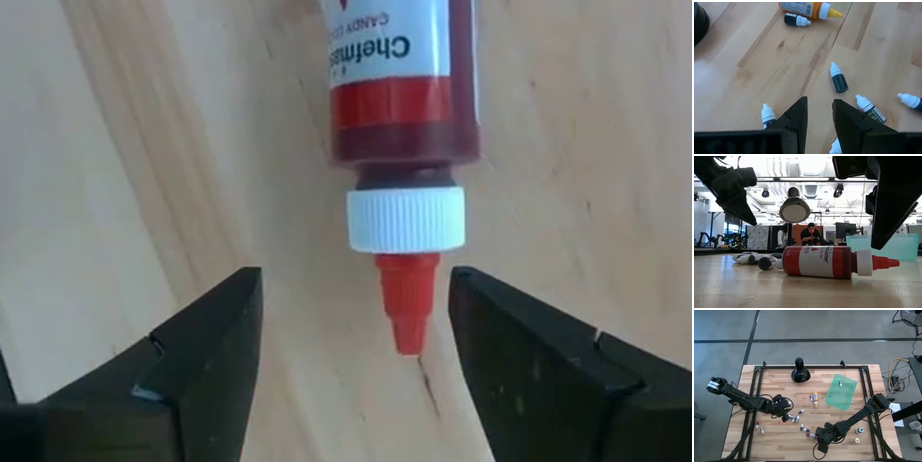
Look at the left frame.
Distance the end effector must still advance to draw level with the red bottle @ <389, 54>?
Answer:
0.7 inches
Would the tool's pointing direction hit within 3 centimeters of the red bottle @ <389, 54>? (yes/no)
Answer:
no
